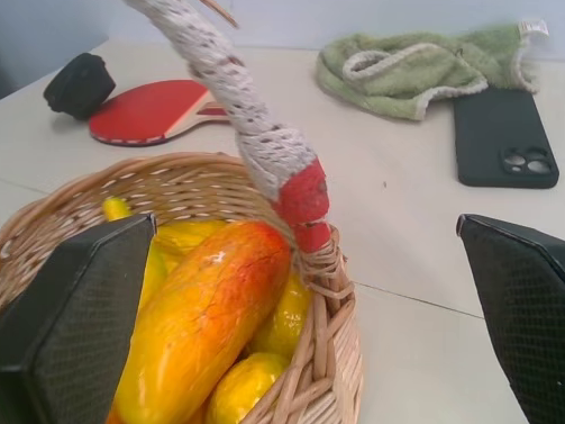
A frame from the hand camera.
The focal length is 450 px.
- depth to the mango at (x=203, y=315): 0.18 m
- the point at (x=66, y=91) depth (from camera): 0.50 m
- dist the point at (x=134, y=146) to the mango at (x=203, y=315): 0.34 m
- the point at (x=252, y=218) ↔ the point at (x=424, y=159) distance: 0.17 m
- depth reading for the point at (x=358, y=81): 0.44 m
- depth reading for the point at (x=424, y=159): 0.38 m
